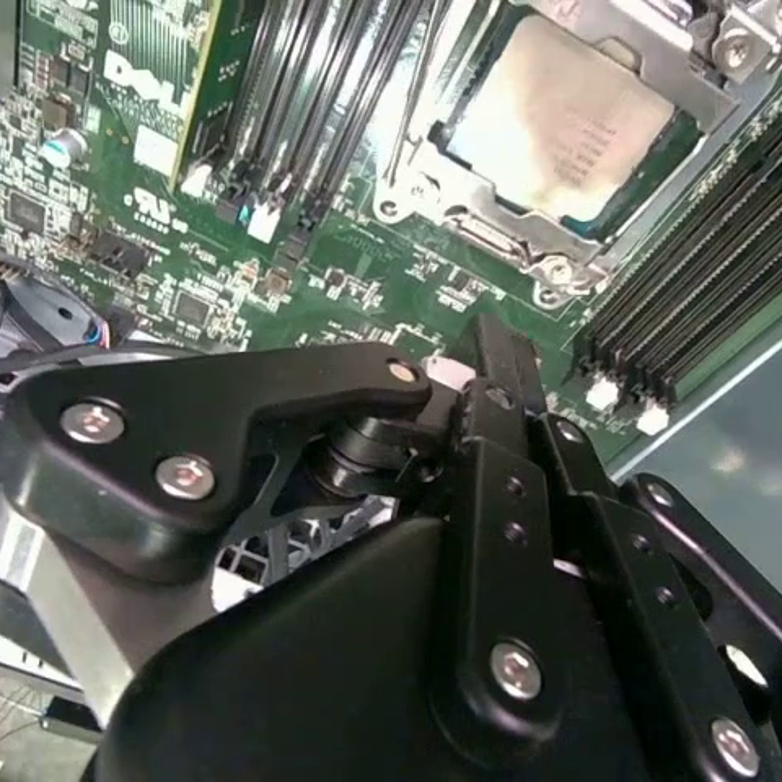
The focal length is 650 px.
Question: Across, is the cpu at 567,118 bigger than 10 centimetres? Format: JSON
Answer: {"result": false}

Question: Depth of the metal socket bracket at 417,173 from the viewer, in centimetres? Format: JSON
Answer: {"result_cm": 17.7}

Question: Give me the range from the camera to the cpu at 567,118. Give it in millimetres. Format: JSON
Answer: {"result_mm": 161}

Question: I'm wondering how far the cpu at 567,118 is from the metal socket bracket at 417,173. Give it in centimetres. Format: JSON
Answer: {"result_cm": 4.3}

